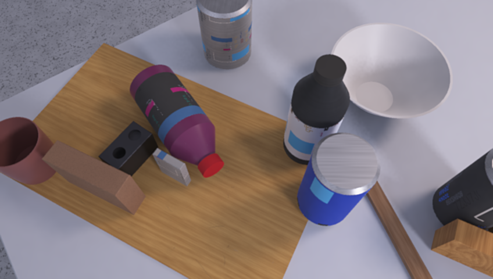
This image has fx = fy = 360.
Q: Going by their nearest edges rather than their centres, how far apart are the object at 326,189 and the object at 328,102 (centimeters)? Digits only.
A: 1.7
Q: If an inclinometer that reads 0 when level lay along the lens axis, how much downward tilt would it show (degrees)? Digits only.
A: 62
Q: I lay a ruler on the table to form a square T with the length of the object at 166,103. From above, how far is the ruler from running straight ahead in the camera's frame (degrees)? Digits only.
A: 55
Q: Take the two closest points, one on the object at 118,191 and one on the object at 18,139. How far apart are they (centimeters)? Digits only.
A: 2.1
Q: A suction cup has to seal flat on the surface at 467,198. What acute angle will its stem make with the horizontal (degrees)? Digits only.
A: 0
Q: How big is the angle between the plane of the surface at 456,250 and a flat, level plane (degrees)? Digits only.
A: 90
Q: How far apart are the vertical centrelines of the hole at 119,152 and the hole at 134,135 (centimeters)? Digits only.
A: 2.9
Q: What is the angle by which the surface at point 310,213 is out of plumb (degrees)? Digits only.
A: 0
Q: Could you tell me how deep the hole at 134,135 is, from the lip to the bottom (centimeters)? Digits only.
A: 0.5
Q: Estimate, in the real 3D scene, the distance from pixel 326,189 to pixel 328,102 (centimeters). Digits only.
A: 8.8
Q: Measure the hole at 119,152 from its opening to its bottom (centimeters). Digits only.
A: 1.8
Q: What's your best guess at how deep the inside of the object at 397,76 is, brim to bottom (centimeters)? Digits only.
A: 6.8
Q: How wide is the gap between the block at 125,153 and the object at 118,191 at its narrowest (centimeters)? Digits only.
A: 0.6
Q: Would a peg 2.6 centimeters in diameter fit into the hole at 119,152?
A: no
